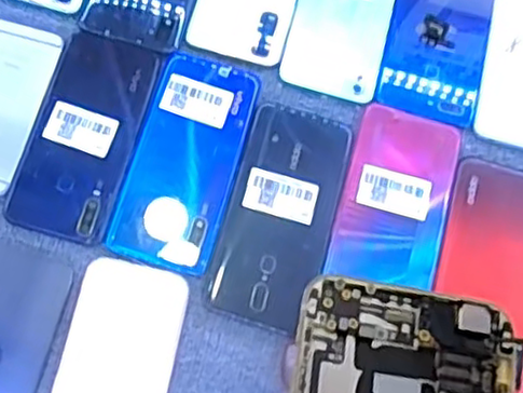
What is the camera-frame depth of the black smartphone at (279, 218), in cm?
52.2
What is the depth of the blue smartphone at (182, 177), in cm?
53.6
